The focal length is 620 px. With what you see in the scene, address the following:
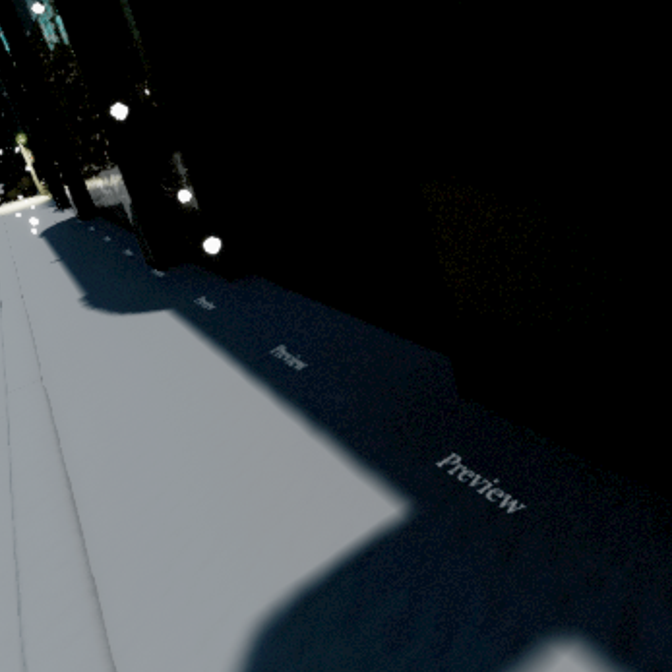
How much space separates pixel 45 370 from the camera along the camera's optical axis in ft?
23.4

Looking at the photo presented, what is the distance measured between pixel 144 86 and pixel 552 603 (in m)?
7.86

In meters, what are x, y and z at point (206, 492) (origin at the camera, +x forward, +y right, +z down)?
(4.11, -0.79, 0.96)

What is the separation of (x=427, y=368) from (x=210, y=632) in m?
2.34

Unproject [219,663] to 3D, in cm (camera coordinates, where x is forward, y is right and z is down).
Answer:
(291, -48, 140)

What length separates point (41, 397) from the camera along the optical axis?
6.32m

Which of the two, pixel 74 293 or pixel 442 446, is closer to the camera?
pixel 442 446

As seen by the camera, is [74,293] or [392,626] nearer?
[392,626]

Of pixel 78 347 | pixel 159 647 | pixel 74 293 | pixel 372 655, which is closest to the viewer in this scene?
pixel 372 655

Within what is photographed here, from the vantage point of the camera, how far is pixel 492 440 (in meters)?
3.72

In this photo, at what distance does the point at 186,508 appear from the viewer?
4.02 metres

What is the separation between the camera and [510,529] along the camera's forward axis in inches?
121

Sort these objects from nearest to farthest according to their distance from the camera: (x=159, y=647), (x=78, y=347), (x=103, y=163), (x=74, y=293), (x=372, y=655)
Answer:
(x=372, y=655) → (x=159, y=647) → (x=78, y=347) → (x=74, y=293) → (x=103, y=163)

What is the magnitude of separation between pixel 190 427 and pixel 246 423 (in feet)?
1.58

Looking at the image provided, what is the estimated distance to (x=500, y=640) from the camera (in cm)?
258

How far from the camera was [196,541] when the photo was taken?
3.70 metres

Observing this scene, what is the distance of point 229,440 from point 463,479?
1.84 m

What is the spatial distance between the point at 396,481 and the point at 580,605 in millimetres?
1266

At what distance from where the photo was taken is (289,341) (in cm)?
593

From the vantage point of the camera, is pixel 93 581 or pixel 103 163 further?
pixel 103 163

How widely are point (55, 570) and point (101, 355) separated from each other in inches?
142

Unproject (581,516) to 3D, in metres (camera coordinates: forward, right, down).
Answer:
(2.99, 1.19, 0.85)

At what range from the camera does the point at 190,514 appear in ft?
13.0
